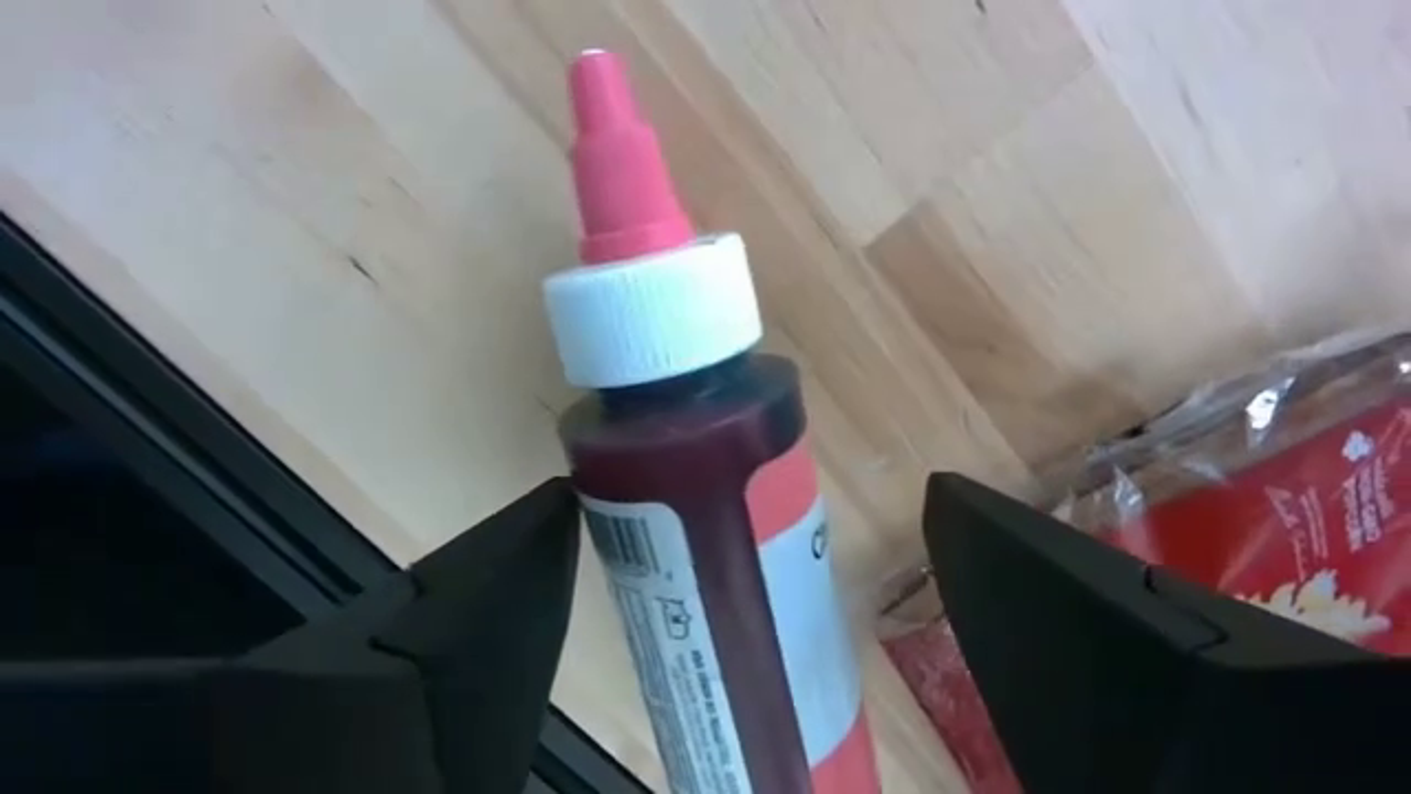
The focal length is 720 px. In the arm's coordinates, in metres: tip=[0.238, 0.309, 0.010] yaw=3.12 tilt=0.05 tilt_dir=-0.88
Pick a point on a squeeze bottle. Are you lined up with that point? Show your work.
Squeeze bottle: at (695, 550)
Where the gripper would land: (774, 518)
Offset right in the image ~ -0.011 m
Offset up in the image ~ 0.008 m (measured parallel to the ground, though from here the point appears below the landing spot)
Image right, in the arm's axes = (cos(yaw), sin(yaw)) = (cos(3.12), sin(3.12)) = (-1.000, 0.022)
Image up, in the arm's axes = (-sin(yaw), cos(yaw)) = (-0.022, -1.000)
Move = offset right * image right + offset up * image up = -0.011 * (-1.000, 0.022) + 0.008 * (-0.022, -1.000) = (0.011, -0.008) m
Target = tip + move = (0.238, 0.309) + (0.011, -0.008) = (0.249, 0.301) m
Distance to move = sqrt(0.011**2 + (-0.008)**2) = 0.014 m
Lined up (within 0.02 m)? 0.014 < 0.02, so yes
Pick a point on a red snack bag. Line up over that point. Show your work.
Red snack bag: at (1235, 508)
Where the gripper would land: (774, 518)
Offset right in the image ~ 0.074 m
Offset up in the image ~ -0.001 m
Image right, in the arm's axes = (cos(yaw), sin(yaw)) = (cos(3.12), sin(3.12)) = (-1.000, 0.022)
Image up, in the arm's axes = (-sin(yaw), cos(yaw)) = (-0.022, -1.000)
Move = offset right * image right + offset up * image up = 0.074 * (-1.000, 0.022) + (-0.001) * (-0.022, -1.000) = (-0.074, 0.003) m
Target = tip + move = (0.238, 0.309) + (-0.074, 0.003) = (0.164, 0.312) m
Distance to move = sqrt((-0.074)**2 + 0.003**2) = 0.074 m
Lined up to begin with (within 0.02 m)? 0.074 >= 0.02, so no
